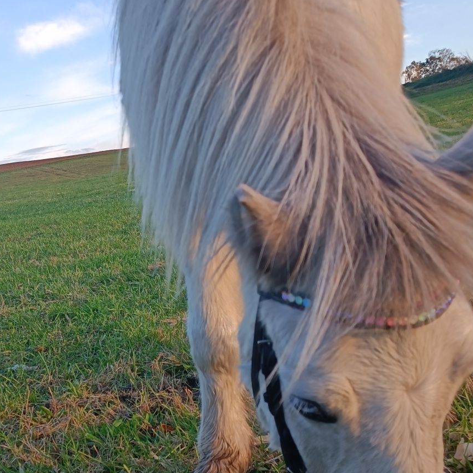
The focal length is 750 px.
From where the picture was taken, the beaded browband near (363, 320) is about 0.802 meters away.
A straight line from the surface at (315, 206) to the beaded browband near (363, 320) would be 0.147 meters long.
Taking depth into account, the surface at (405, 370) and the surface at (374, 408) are 0.053 meters apart.
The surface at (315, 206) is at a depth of 0.856 meters.
